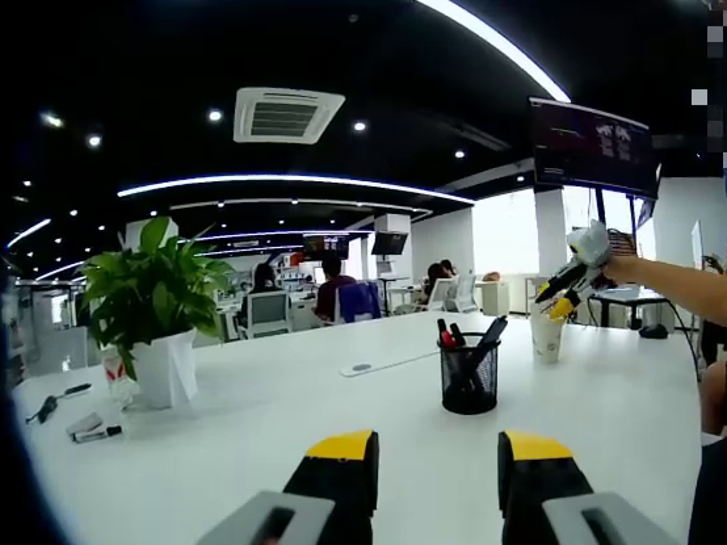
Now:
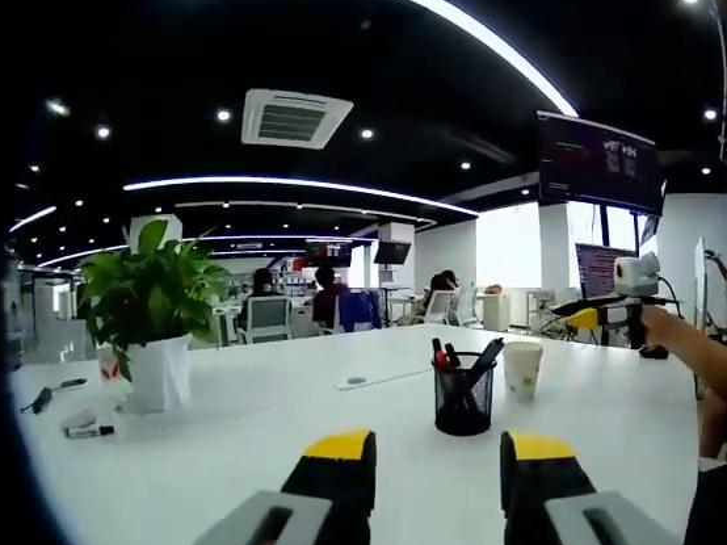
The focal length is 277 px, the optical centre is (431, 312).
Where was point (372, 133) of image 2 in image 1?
[364, 125]
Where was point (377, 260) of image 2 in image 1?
[374, 252]
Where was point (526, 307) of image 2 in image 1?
[525, 294]
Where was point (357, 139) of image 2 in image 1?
[350, 133]
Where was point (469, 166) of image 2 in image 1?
[463, 154]
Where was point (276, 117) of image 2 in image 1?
[268, 114]
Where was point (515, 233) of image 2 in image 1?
[511, 219]
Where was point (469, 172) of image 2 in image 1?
[463, 161]
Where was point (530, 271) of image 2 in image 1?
[528, 257]
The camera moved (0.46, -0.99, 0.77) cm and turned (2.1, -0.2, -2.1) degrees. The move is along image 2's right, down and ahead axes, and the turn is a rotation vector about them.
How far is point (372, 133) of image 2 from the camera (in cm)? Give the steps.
Same point in image 1: (364, 125)
Lens distortion: too large to triangulate
Depth by eye: about 278.0 cm
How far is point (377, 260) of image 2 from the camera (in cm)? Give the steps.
Same point in image 1: (374, 252)
Lens distortion: small
Corrected for the turn = (374, 252) rotated by (-2.1, 0.2, 2.1) degrees = (377, 261)
Disparity in y = 261 - 260 = 1 px, too small to triangulate
Depth by eye: about 367.9 cm
